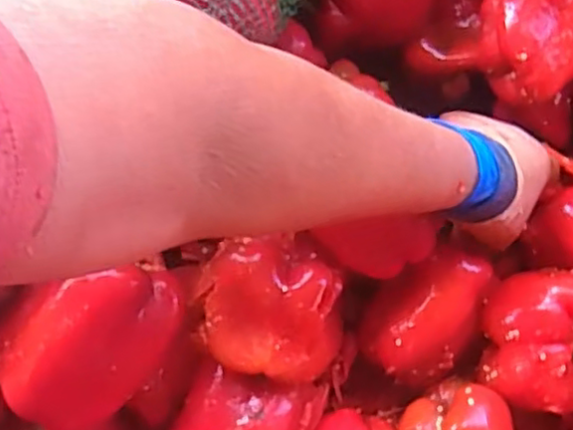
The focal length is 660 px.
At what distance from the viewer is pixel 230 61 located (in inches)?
9.39

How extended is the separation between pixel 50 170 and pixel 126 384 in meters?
0.274

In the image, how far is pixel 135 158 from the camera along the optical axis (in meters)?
0.219

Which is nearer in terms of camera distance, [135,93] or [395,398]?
[135,93]

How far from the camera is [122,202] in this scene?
8.89 inches

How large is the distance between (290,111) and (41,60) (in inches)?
3.59

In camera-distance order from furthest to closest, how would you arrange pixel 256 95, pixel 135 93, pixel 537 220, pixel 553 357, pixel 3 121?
pixel 537 220
pixel 553 357
pixel 256 95
pixel 135 93
pixel 3 121

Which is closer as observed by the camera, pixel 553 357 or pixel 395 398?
pixel 553 357

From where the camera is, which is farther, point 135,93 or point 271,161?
point 271,161

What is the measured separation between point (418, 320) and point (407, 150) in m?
0.163

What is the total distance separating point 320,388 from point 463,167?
0.681 ft

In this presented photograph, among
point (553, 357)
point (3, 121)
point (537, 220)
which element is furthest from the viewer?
point (537, 220)

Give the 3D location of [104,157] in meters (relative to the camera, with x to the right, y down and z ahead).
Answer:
(-0.052, -0.016, 0.209)

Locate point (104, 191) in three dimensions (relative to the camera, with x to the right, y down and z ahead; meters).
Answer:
(-0.054, -0.007, 0.216)

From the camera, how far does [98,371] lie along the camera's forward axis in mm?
425

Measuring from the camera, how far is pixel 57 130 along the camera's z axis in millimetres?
196

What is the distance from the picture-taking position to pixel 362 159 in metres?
0.301

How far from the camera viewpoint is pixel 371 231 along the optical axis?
43.8 cm

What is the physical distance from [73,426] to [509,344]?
290 millimetres

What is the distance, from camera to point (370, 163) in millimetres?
306

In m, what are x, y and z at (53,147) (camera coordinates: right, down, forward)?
(-0.062, -0.018, 0.196)

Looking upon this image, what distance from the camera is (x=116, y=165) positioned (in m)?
0.214

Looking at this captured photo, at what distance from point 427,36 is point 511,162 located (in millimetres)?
183
